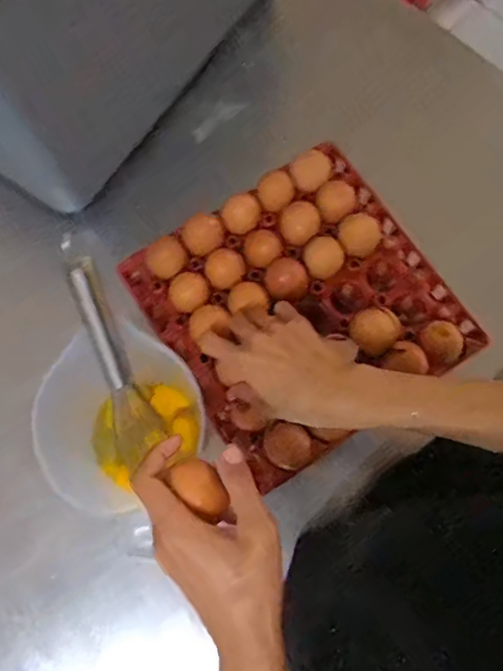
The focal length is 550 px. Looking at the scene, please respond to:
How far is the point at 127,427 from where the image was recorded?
564 millimetres

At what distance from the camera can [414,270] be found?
603 mm

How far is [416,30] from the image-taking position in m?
0.59

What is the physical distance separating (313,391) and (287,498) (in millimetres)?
293

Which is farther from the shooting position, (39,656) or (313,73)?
(313,73)

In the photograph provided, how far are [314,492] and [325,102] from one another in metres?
0.50

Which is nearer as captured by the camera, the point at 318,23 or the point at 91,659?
the point at 91,659

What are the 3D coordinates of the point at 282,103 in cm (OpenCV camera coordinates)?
(4.2, -31.9, 75.4)

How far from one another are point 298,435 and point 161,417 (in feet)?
0.50

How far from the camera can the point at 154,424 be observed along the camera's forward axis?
0.58m

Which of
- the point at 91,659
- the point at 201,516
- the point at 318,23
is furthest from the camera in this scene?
the point at 318,23

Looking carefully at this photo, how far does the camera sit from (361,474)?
682mm

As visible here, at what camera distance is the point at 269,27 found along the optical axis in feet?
2.32

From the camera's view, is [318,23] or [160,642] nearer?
[160,642]

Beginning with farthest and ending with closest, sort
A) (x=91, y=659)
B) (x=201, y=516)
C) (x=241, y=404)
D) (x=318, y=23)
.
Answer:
(x=318, y=23) > (x=91, y=659) > (x=241, y=404) > (x=201, y=516)

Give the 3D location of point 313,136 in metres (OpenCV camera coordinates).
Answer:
(0.085, -0.273, 0.755)

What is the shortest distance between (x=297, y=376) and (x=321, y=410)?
3.4 centimetres

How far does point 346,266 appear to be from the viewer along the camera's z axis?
0.58 m

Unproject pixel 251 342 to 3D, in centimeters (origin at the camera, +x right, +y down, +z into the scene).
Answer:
(0.0, 0.6, 47.8)

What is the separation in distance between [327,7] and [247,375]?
473 millimetres

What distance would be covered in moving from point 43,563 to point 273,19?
706 mm

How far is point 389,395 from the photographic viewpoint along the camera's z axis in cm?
43.8

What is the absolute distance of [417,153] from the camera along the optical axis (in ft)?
2.20
